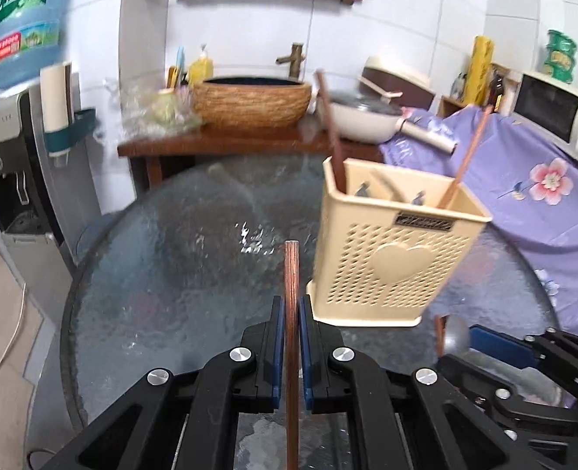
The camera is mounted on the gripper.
1. Work out how far the surface at [488, 238] is from the surface at [285, 66].
(A) 1804 mm
(B) 514 mm
(C) 963 mm
(D) 274 mm
C
2. Of the surface at [310, 55] and the surface at [342, 366], which has the smaller depth?
(A) the surface at [342, 366]
(B) the surface at [310, 55]
A
3. Do you think the surface at [432, 160] or the surface at [488, 238] is closer to the camera?
(A) the surface at [488, 238]
(B) the surface at [432, 160]
A
